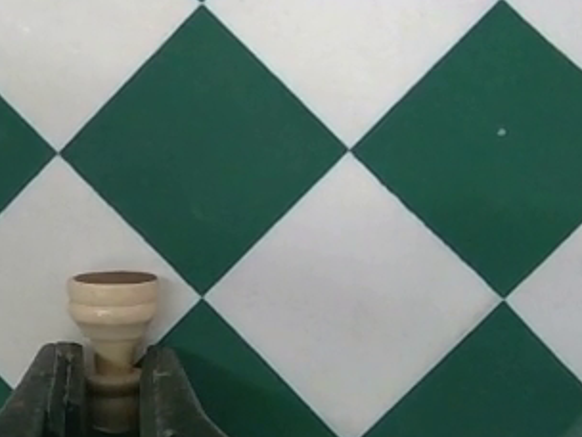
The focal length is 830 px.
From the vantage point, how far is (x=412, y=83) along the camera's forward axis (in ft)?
0.501

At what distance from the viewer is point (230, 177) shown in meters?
0.150

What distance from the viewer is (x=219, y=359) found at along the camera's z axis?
0.149 meters

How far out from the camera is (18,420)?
0.099 m

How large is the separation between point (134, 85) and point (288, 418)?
6.6 cm

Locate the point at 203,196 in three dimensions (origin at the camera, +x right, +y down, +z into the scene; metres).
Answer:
(-0.016, -0.004, 0.149)

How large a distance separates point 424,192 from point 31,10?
0.077 meters

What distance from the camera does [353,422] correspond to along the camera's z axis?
15.2 cm

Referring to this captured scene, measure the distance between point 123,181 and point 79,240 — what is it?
0.013m

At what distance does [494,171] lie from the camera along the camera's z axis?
0.154 m

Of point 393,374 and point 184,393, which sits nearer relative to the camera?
point 184,393

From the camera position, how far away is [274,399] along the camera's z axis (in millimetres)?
150

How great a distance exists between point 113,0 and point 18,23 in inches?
0.71

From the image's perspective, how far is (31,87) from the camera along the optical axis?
0.482 feet

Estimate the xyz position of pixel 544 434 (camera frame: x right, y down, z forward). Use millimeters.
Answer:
(44, 38, 155)

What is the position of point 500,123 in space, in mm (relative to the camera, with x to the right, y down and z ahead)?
(36, -16, 154)

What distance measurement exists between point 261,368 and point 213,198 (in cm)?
3.2

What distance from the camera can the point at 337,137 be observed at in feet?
0.497

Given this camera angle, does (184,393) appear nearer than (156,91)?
Yes
